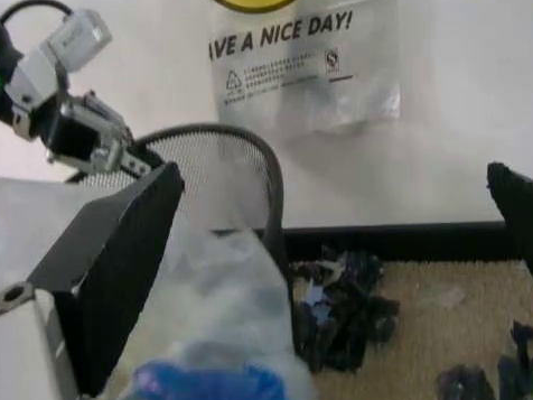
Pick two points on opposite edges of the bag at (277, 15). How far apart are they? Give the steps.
Real size ~ 22.0 cm
Opposite edges: (209, 17), (396, 12)
Apparent size = sqrt((396 - 209)**2 + (17 - 12)**2) = 187 px
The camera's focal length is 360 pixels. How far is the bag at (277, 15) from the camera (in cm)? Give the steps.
Distance = focal length * real size / apparent size = 360 * 22.0 / 187 = 42.4 cm
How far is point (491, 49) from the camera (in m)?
0.436
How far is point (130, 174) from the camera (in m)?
0.345
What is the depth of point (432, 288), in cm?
52.6
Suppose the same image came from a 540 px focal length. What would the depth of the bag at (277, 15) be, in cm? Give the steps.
Distance = focal length * real size / apparent size = 540 * 22.0 / 187 = 63.5 cm
